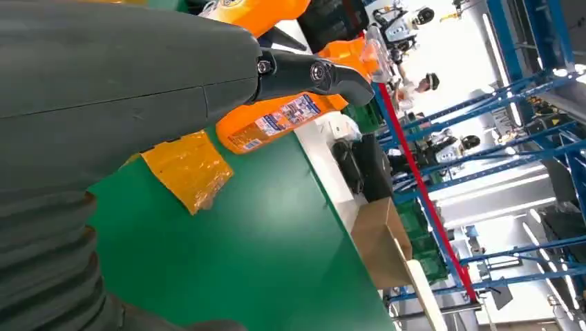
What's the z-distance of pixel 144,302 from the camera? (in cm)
32
